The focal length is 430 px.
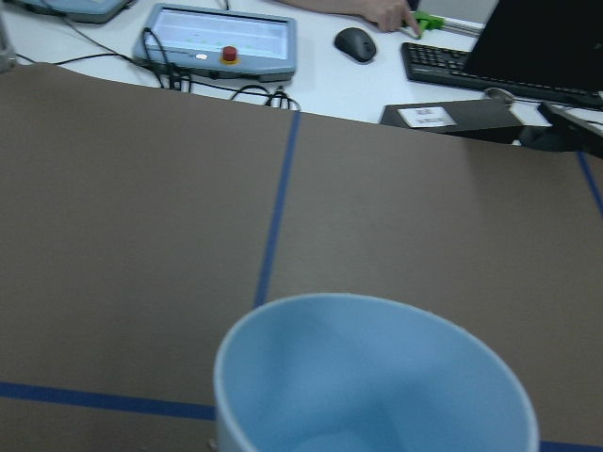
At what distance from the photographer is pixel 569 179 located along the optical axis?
0.571m

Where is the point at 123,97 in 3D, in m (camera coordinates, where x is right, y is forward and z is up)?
(-0.226, 0.552, 0.161)

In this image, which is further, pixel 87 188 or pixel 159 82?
pixel 159 82

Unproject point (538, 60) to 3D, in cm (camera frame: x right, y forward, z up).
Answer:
(35.0, 64.1, 24.3)

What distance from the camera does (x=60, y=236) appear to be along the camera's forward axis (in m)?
0.401

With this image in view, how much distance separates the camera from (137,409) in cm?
31.3

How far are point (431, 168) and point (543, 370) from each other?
26.4 cm

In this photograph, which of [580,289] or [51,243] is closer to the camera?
[51,243]

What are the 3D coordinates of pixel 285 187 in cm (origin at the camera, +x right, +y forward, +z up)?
(-1.9, 48.5, 4.1)

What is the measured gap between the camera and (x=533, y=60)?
0.641 meters

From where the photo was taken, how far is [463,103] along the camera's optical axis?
2.388ft

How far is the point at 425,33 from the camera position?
1.051 m

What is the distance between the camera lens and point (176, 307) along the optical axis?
1.216 feet

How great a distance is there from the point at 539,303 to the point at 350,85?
1.849 ft

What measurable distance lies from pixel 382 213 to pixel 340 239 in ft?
0.220

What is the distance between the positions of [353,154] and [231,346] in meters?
0.424

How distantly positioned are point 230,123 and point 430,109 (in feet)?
1.108

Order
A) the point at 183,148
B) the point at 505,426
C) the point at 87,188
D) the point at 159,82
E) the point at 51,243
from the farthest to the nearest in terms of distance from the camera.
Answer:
the point at 159,82 → the point at 183,148 → the point at 87,188 → the point at 51,243 → the point at 505,426

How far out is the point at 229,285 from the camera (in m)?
0.392

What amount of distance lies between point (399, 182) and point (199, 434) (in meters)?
0.348

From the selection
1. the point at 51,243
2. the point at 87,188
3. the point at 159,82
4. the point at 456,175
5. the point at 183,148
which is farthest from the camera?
the point at 159,82

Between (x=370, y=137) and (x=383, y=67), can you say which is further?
(x=383, y=67)

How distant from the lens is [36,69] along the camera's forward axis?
562mm
